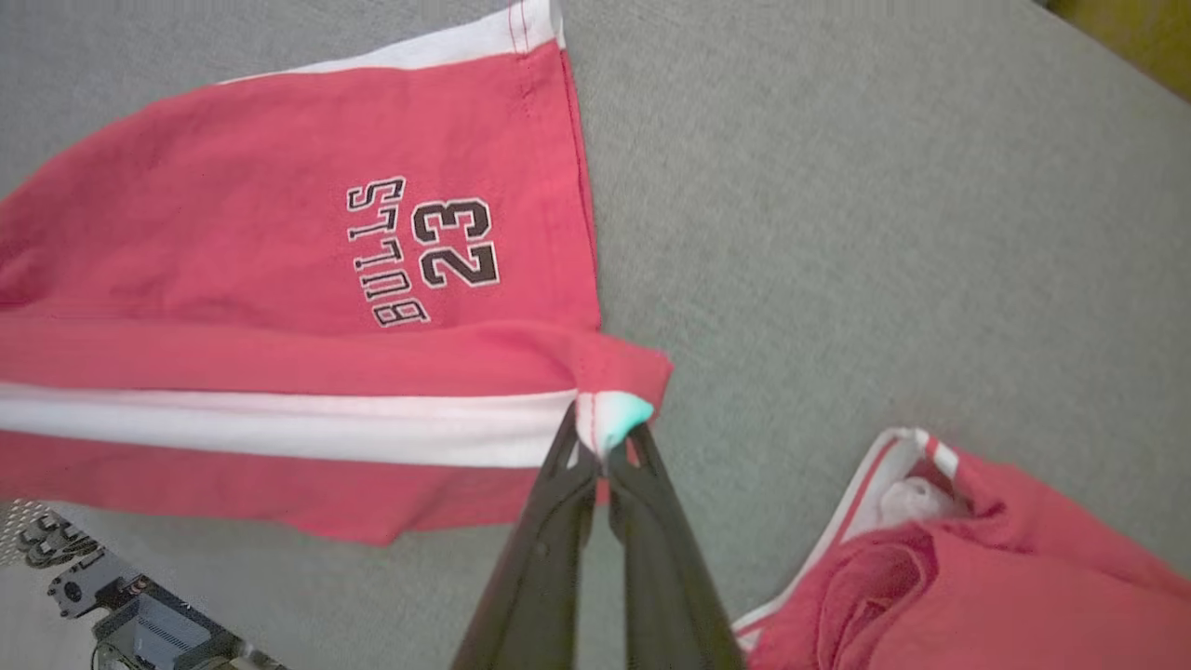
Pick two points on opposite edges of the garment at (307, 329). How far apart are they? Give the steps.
Real size ≈ 21.3 cm
Edges: (240, 80), (365, 541)
Apparent size = √((365 − 240)² + (541 − 80)²) = 478 px
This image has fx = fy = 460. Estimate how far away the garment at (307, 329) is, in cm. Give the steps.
Distance = focal length × real size ÷ apparent size = 460 × 21.3 ÷ 478 = 20.5 cm
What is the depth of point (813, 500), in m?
0.201
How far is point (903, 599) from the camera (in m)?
0.152
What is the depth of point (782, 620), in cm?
19.2
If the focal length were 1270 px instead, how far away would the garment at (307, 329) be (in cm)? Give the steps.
Distance = focal length × real size ÷ apparent size = 1270 × 21.3 ÷ 478 = 56.6 cm
